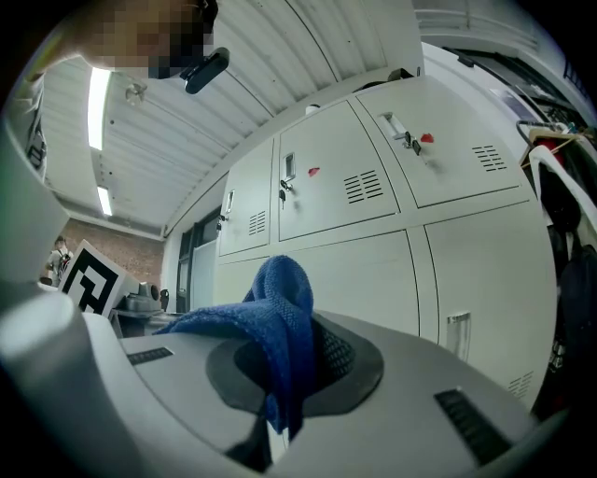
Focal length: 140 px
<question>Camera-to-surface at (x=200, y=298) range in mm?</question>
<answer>2175 millimetres.</answer>
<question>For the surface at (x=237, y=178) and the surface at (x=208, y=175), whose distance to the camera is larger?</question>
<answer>The surface at (x=208, y=175).</answer>
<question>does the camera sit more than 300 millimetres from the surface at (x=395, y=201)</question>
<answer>No.</answer>
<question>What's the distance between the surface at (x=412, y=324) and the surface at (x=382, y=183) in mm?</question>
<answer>249 millimetres.</answer>
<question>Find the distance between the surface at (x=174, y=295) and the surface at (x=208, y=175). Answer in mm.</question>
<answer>2952 millimetres.</answer>
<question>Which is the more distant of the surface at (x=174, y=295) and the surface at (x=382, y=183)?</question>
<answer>The surface at (x=174, y=295).</answer>
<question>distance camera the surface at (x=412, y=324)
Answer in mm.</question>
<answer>162 millimetres.</answer>
